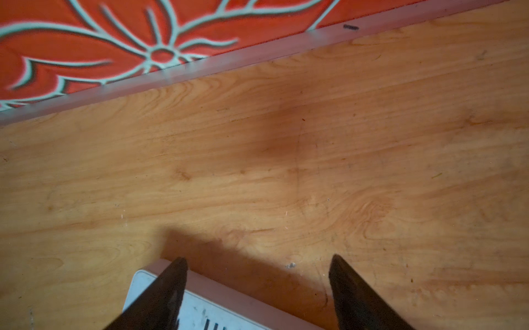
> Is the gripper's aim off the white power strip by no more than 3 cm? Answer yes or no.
no
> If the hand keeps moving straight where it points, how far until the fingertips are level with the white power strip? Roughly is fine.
Roughly 1 cm.
